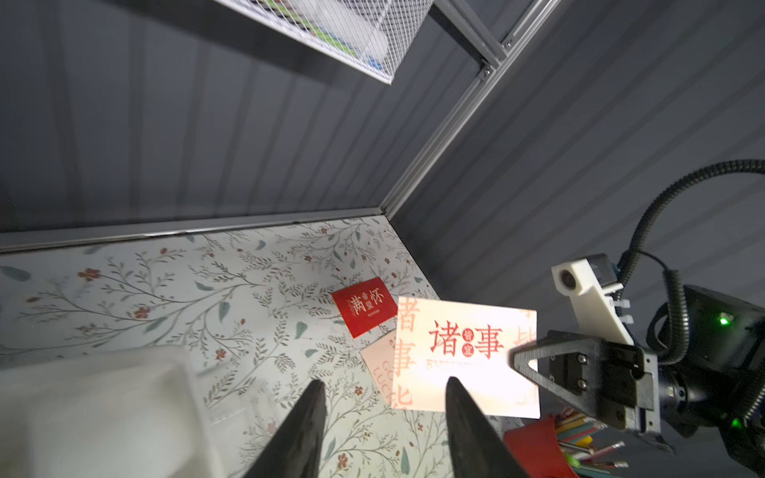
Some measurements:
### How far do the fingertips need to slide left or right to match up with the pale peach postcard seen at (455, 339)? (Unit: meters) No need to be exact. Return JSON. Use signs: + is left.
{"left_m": -0.07}

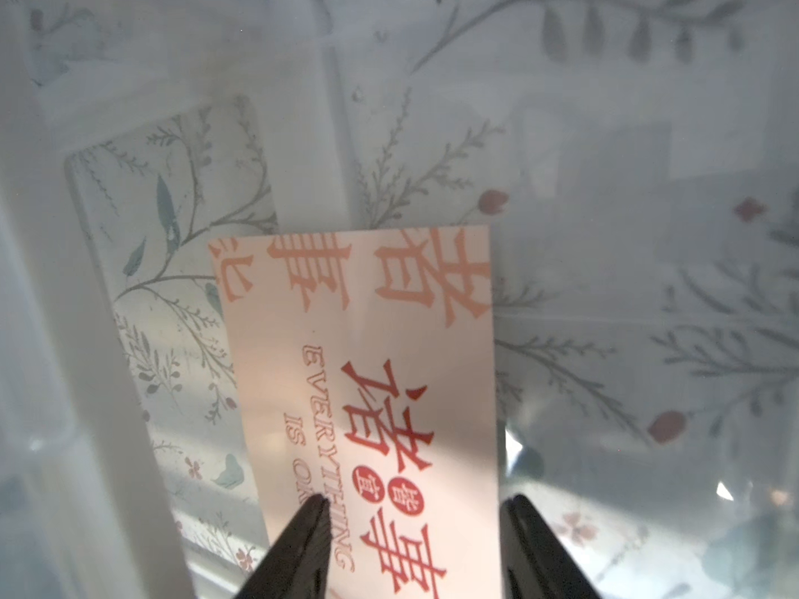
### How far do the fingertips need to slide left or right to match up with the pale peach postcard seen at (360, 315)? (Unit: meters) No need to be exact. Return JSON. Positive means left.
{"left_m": 0.02}

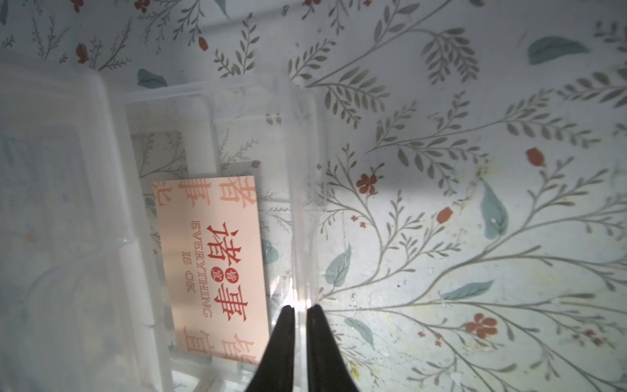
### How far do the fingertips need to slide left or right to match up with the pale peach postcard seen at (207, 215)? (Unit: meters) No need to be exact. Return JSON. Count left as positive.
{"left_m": 0.07}

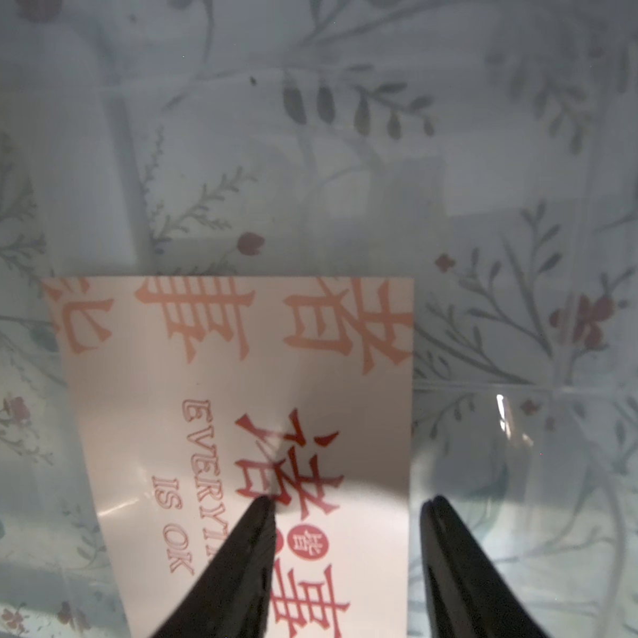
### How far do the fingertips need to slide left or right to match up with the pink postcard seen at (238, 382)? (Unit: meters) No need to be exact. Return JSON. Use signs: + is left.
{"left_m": 0.03}

